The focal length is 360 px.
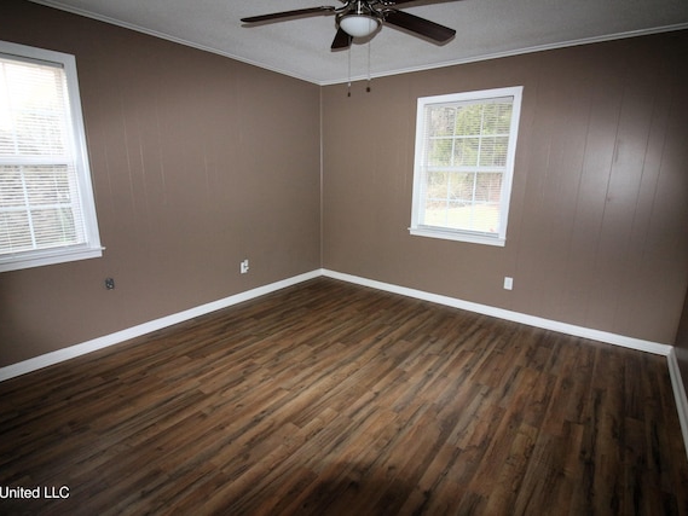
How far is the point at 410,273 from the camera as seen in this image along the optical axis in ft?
14.5

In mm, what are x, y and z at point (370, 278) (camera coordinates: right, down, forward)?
(354, 270, 4779)

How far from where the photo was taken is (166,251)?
3.41 meters

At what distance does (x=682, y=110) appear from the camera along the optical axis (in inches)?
106

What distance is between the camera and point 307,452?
1.97m

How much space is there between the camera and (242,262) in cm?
412

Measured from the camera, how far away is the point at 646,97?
9.20 feet

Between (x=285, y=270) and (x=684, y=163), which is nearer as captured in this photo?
(x=684, y=163)

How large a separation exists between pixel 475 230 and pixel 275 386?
8.51 ft

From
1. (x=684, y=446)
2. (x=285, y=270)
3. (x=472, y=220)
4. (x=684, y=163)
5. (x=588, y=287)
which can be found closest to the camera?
(x=684, y=446)

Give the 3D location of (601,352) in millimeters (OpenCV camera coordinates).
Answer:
(2224, 813, 3091)

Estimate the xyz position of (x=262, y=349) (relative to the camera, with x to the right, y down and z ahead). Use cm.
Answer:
(-69, 78, 310)

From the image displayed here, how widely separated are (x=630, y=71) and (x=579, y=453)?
9.42 feet

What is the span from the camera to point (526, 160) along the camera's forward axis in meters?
3.41

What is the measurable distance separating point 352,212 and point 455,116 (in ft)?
5.54

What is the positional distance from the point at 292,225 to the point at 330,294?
1.02m

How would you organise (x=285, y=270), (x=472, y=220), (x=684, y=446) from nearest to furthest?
(x=684, y=446) < (x=472, y=220) < (x=285, y=270)

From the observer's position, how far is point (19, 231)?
8.52 feet

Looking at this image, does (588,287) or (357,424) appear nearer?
(357,424)

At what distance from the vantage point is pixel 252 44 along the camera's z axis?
328 cm

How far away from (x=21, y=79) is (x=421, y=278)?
12.7 feet

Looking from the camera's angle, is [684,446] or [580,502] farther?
[684,446]

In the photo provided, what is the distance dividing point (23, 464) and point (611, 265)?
14.1ft
